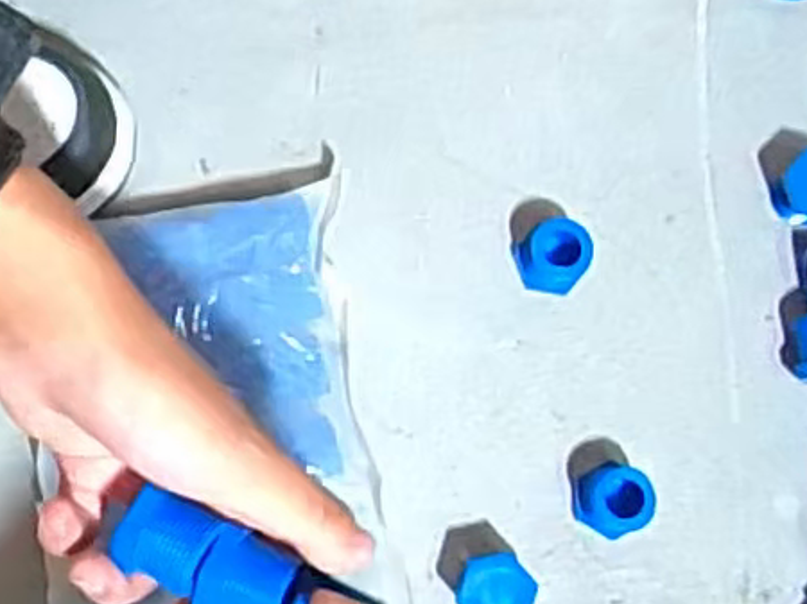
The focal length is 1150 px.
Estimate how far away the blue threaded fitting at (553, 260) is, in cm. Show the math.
Edge pixels: (513, 254), (593, 254)
Actual span ≈ 3.3 cm
Span in pixels = 593 - 513 = 80 px
Depth = focal length × actual span / span in pixels = 1150 × 3.3 / 80 = 47.4 cm
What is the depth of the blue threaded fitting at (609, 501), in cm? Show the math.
Edge pixels: (572, 500), (656, 500)
Actual span ≈ 3.3 cm
Span in pixels = 656 - 572 = 84 px
Depth = focal length × actual span / span in pixels = 1150 × 3.3 / 84 = 45.2 cm
